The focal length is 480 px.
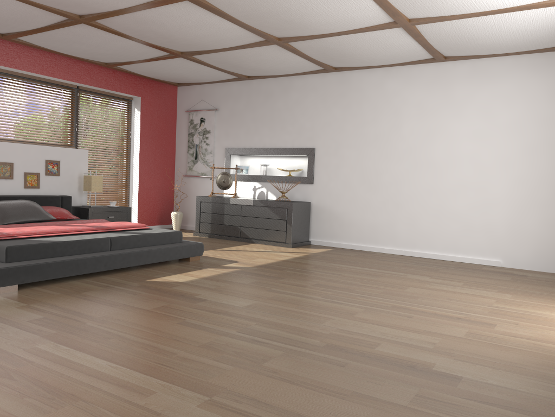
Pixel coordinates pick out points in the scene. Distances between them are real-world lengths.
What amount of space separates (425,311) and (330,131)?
12.4 ft

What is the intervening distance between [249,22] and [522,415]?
3905mm

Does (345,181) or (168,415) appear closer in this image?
(168,415)

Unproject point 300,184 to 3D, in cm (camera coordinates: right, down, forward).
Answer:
(33, -34, 696)

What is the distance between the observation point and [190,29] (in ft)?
15.6

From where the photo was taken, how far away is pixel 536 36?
4523 mm

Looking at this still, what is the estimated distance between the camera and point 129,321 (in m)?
2.86

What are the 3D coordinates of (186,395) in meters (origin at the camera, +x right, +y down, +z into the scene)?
(-0.36, 0.74, 1.92)

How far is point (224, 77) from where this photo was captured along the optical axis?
7065mm

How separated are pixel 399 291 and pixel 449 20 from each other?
2431 millimetres

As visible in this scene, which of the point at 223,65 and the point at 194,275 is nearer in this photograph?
the point at 194,275

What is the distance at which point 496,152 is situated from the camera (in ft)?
18.3

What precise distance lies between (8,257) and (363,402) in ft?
9.36

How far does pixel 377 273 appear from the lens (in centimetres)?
480

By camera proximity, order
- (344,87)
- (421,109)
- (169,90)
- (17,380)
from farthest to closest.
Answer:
(169,90), (344,87), (421,109), (17,380)

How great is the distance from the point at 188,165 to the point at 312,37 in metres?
3.78

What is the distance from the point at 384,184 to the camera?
20.6ft

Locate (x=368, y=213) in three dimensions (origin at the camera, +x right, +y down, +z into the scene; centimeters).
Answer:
(121, 7, 642)

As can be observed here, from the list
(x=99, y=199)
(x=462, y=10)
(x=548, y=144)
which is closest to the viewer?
(x=462, y=10)

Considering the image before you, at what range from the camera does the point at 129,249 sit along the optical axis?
174 inches

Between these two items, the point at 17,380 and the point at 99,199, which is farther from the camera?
the point at 99,199

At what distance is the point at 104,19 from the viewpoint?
15.5 ft

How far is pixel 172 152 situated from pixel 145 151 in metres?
0.59
